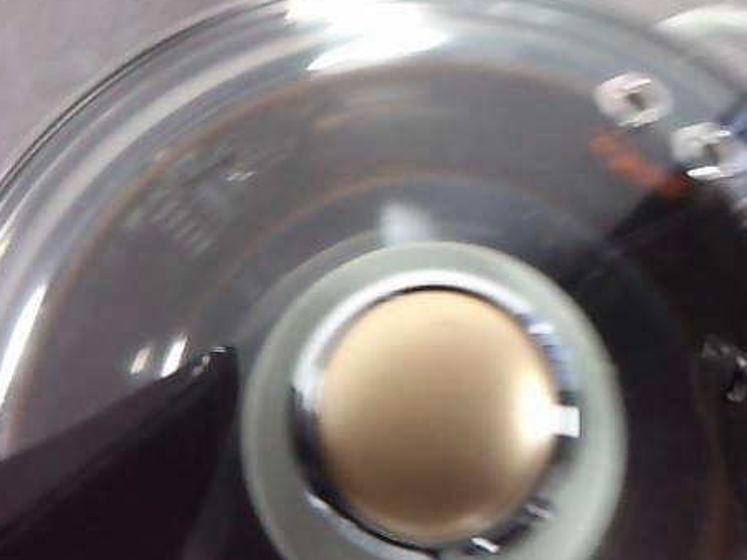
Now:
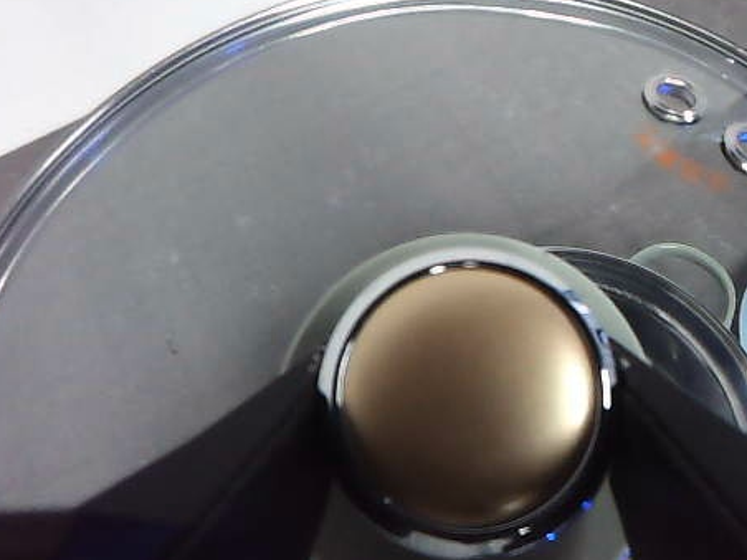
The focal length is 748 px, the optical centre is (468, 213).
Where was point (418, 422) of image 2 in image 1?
moved
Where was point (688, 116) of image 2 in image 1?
moved
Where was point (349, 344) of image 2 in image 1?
moved
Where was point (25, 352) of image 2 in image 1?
out of view
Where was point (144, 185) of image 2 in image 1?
out of view
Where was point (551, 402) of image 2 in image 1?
moved
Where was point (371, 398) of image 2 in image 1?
moved
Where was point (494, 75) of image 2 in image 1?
out of view
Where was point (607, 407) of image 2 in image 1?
on the gripper
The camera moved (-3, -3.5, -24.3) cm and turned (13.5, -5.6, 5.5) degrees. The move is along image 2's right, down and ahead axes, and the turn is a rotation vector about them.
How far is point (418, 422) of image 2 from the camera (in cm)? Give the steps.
In image 1: it moved, so can't triangulate
Estimated depth ≈ 10.2 cm
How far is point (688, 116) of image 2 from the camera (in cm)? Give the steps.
In image 1: it moved, so can't triangulate
Estimated depth ≈ 21.4 cm
